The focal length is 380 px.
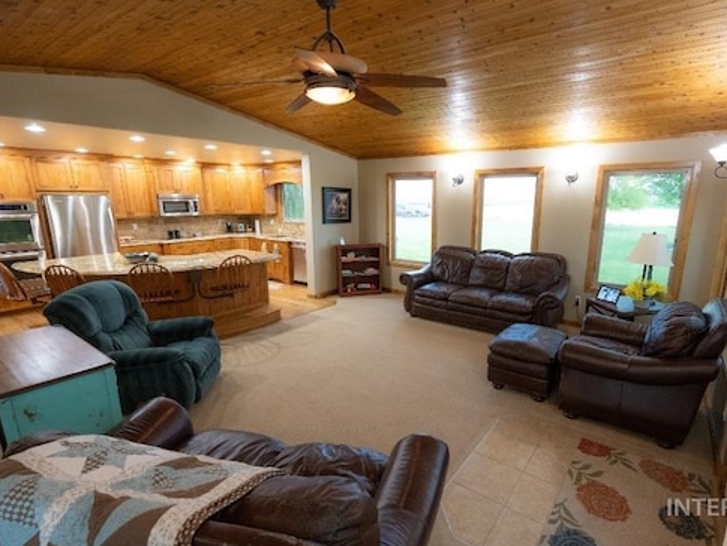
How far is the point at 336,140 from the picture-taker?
6.22 meters

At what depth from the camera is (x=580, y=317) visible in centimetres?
498

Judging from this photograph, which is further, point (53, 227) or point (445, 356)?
point (53, 227)

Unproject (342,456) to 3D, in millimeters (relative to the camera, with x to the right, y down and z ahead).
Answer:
(-88, 869, 1768)

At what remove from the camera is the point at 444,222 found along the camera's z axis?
624cm

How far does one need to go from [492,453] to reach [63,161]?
23.4 ft

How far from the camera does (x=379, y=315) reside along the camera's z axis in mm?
5669

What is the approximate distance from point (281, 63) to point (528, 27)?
220cm

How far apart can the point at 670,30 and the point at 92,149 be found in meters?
6.95

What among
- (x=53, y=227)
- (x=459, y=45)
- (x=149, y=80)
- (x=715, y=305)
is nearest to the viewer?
(x=715, y=305)

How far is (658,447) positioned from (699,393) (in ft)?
1.61

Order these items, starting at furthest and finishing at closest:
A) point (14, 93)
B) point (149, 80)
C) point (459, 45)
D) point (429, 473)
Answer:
point (149, 80), point (14, 93), point (459, 45), point (429, 473)

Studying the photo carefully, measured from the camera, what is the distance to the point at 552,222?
16.8 ft

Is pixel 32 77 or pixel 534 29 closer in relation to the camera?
pixel 534 29

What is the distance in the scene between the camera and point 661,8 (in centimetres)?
230

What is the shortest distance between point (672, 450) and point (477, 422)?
134 centimetres

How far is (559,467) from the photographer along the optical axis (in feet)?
7.66

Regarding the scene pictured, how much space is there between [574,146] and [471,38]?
2678mm

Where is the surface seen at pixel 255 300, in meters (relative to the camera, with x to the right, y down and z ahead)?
(-1.48, 0.40, 5.45)

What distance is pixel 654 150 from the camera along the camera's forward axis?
421 cm

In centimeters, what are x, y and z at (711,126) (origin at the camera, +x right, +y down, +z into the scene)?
(369, -154, 373)

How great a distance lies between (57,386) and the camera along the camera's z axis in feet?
6.79

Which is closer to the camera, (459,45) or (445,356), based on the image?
(459,45)
